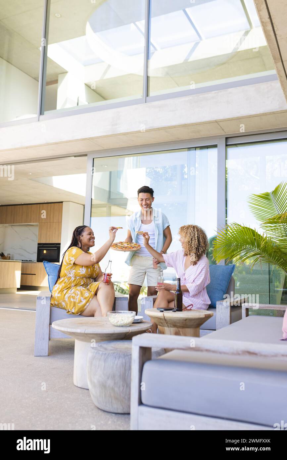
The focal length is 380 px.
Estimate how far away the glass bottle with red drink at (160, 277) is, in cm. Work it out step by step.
Edge pixels: (160, 267), (158, 285)
Physical span ≈ 14.3 cm
Apparent span = sqrt((160 - 158)^2 + (285 - 267)^2) = 18 px
Depth = focal length * physical span / apparent span = 380 * 14.3 / 18 = 301.9 cm
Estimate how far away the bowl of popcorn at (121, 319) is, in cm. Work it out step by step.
Edge pixels: (107, 316), (135, 315)
Physical span ≈ 16.7 cm
Apparent span = sqrt((135 - 107)^2 + (316 - 315)^2) = 28 px
Depth = focal length * physical span / apparent span = 380 * 16.7 / 28 = 226.6 cm
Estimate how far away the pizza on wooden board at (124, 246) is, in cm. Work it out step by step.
Edge pixels: (111, 245), (140, 247)
Physical span ≈ 30.4 cm
Apparent span = sqrt((140 - 111)^2 + (247 - 245)^2) = 29 px
Depth = focal length * physical span / apparent span = 380 * 30.4 / 29 = 398.3 cm
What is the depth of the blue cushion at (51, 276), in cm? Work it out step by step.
Edge pixels: (57, 263), (50, 292)
Physical span ≈ 28.2 cm
Apparent span = sqrt((57 - 50)^2 + (292 - 263)^2) = 30 px
Depth = focal length * physical span / apparent span = 380 * 28.2 / 30 = 357.2 cm
